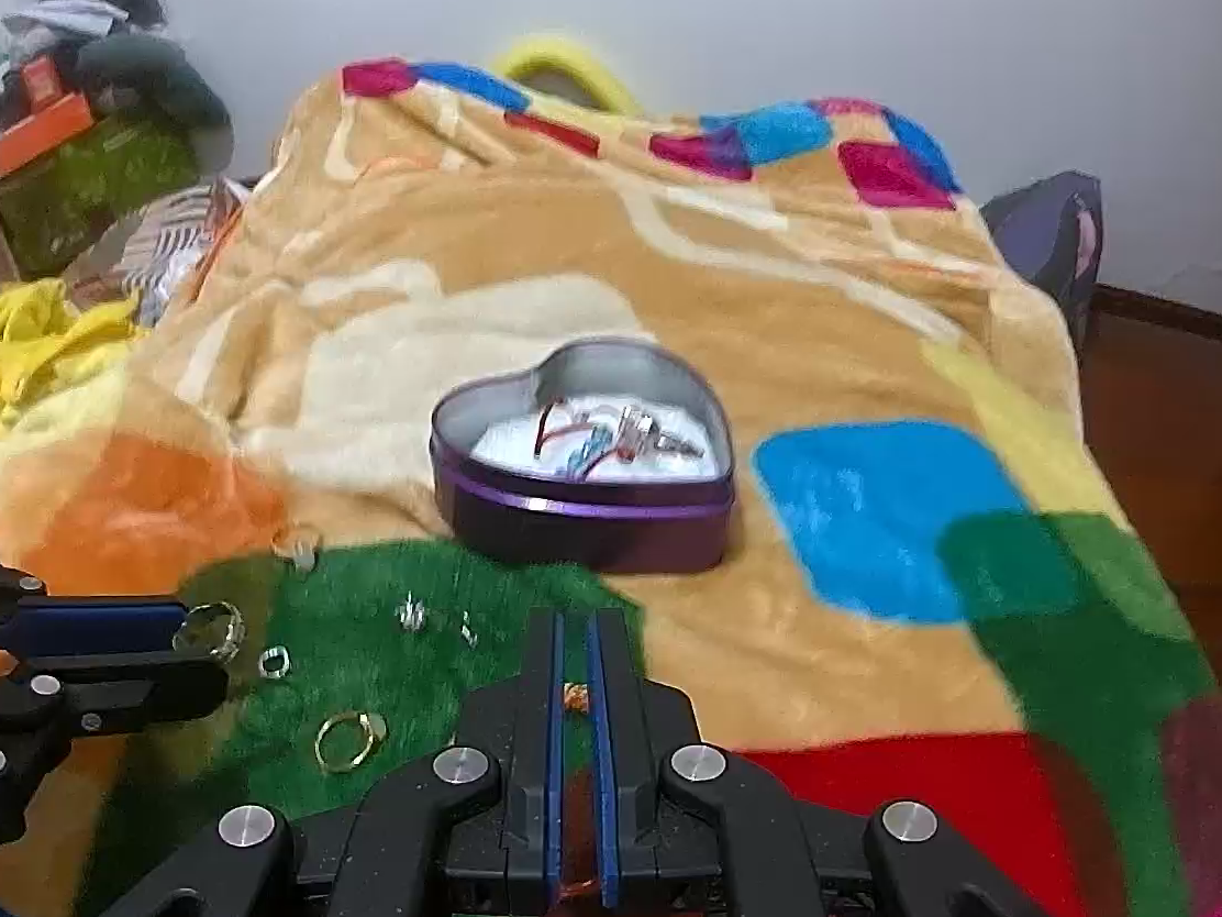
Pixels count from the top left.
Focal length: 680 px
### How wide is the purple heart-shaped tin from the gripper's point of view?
~9.6 cm

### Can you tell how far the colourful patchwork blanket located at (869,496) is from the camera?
~22.7 cm

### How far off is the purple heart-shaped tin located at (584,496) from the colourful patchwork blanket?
~10.8 cm

